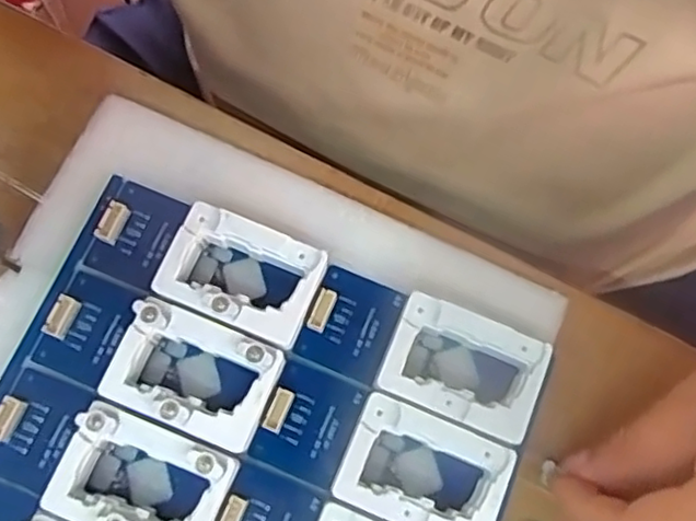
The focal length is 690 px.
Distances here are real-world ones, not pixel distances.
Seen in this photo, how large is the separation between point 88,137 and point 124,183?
2.7 centimetres

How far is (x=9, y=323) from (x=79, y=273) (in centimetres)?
3.2

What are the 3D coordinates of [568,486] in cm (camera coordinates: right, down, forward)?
(7.9, 8.1, 24.7)

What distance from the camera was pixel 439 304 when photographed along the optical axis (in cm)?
25.9

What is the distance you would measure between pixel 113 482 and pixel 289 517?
6.6cm

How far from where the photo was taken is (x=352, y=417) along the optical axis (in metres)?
0.263

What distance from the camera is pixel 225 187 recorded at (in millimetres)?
292

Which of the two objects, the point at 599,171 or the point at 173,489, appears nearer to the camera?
the point at 173,489

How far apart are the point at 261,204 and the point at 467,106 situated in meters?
0.094

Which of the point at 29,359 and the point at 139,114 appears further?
the point at 139,114

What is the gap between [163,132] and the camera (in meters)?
0.291

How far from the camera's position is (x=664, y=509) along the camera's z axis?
0.694ft

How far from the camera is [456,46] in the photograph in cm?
25.9

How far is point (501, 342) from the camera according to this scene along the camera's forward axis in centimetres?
25.8

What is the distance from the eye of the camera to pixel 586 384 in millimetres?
283

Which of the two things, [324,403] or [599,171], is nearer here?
[324,403]

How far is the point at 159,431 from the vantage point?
0.243 metres

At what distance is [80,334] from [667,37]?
235 mm

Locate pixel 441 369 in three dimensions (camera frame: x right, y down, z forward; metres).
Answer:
(0.036, 0.042, 0.269)

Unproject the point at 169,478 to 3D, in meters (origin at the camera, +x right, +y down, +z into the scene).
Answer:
(-0.066, 0.080, 0.253)

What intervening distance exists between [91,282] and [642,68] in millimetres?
219
